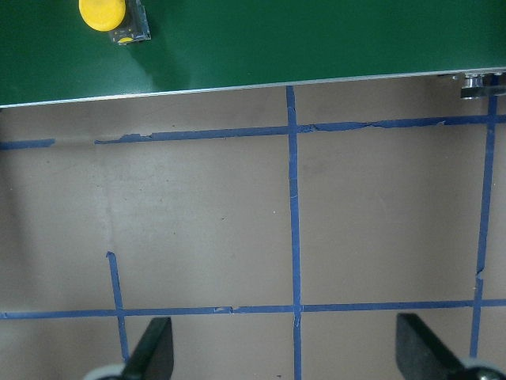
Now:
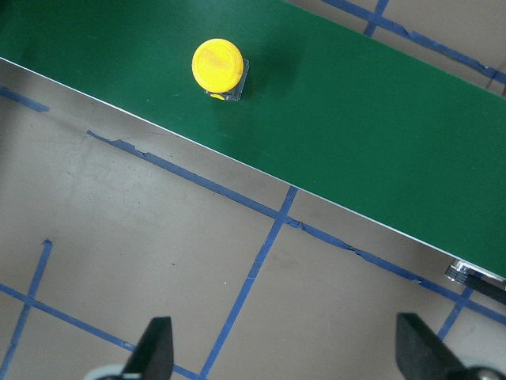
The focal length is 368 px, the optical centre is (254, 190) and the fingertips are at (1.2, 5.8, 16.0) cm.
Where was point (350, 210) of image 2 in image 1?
[347, 79]
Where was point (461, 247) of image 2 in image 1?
[465, 58]
